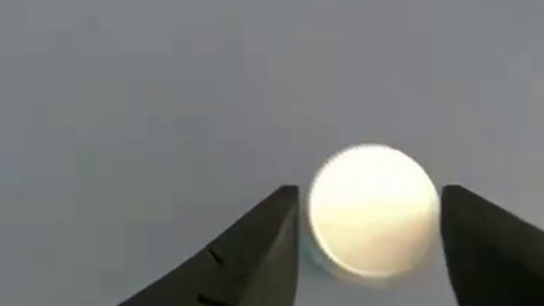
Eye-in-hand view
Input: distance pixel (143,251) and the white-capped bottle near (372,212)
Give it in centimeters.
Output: It comes to 8.8 centimeters.
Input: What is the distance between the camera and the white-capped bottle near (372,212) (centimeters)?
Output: 9.6 centimeters or so.
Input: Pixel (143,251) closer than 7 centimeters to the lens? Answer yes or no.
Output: no
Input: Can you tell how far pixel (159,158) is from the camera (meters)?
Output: It's 0.165 meters away.
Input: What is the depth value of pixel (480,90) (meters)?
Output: Approximately 0.168 meters.
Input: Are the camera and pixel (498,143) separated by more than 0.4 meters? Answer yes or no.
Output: no
